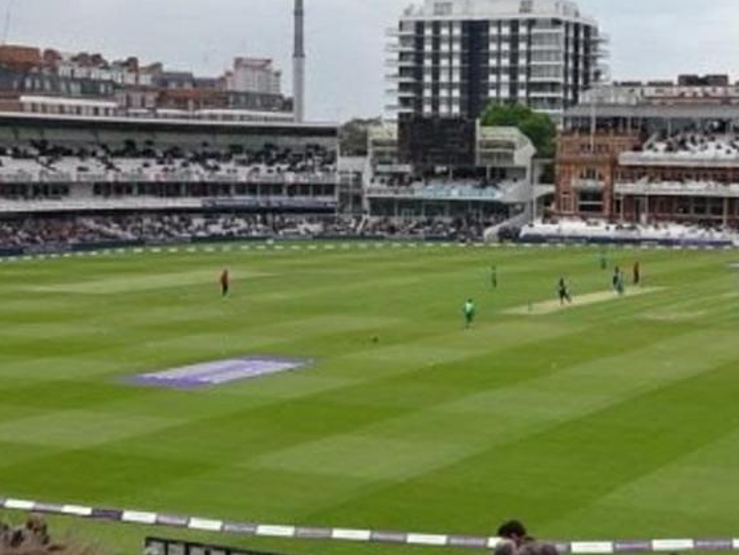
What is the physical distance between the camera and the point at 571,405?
32966mm

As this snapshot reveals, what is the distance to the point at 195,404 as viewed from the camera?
33.9 m

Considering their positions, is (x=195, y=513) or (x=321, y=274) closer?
(x=195, y=513)

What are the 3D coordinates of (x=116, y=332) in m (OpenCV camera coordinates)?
(-8.04, 1.78, 47.74)

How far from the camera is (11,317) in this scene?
172ft

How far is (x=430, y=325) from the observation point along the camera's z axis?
4845cm

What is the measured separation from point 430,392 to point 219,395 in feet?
16.4

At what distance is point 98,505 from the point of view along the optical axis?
24795mm

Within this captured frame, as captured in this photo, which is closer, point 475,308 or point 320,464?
point 320,464

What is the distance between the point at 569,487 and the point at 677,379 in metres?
12.2

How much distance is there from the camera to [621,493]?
24.7 metres

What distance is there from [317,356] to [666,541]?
20539 mm

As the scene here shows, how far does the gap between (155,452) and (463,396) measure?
8.43 meters

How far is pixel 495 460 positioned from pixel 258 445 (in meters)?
4.92

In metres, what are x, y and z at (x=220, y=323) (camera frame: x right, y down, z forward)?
(-4.97, 1.56, 49.96)

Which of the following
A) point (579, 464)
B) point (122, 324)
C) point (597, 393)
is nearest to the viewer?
point (579, 464)

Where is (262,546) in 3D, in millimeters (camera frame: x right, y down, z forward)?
(-1593, 4030, 22050)

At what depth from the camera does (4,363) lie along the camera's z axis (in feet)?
135

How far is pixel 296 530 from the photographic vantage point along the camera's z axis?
74.5 ft

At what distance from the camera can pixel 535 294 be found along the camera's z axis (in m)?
59.7

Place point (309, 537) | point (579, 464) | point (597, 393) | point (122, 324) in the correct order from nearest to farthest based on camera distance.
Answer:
1. point (309, 537)
2. point (579, 464)
3. point (597, 393)
4. point (122, 324)

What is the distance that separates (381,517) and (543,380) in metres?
13.9
